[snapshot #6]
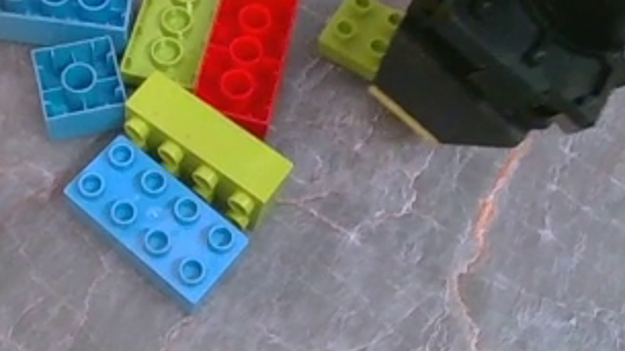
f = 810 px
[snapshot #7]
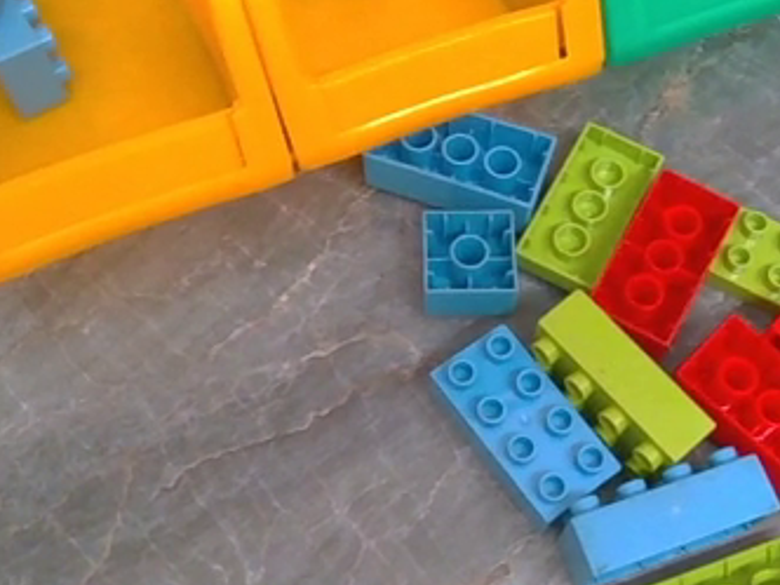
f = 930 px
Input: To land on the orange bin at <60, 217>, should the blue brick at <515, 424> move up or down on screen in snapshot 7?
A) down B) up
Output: B) up
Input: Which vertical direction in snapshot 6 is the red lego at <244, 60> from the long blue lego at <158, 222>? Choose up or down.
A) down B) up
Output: B) up
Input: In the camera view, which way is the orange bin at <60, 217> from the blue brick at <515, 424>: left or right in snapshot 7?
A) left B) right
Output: A) left
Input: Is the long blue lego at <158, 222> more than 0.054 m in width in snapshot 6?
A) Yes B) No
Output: B) No
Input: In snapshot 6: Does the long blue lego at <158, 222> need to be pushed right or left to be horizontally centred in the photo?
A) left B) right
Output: B) right
